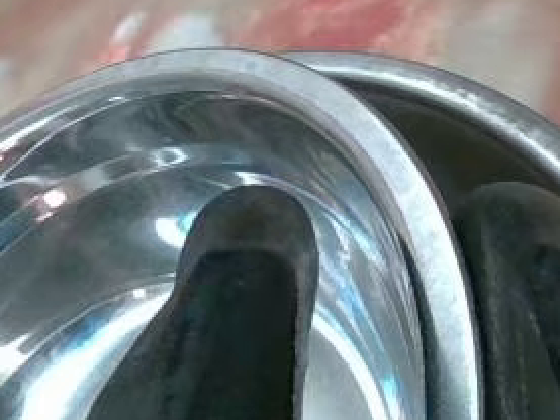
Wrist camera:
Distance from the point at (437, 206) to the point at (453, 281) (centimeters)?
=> 1.2
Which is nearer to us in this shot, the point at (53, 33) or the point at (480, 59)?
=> point at (480, 59)
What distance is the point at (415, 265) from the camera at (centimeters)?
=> 9.0
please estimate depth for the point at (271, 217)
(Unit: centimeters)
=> 9.5
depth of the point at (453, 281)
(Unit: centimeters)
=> 8.6
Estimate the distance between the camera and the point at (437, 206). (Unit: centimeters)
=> 9.5
